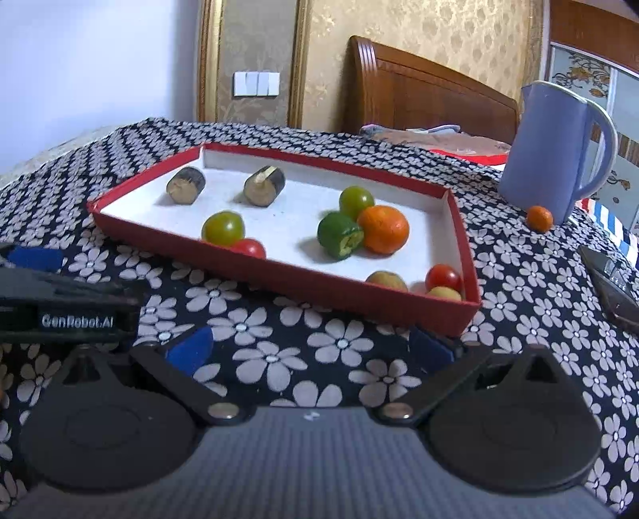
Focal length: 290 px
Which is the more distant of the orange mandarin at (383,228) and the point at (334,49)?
point at (334,49)
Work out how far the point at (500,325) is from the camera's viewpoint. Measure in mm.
186
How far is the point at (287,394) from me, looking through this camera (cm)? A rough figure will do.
13
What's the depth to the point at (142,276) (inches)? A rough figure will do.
8
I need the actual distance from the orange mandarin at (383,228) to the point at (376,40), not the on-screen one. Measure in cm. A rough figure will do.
134
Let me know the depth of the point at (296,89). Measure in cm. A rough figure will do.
104
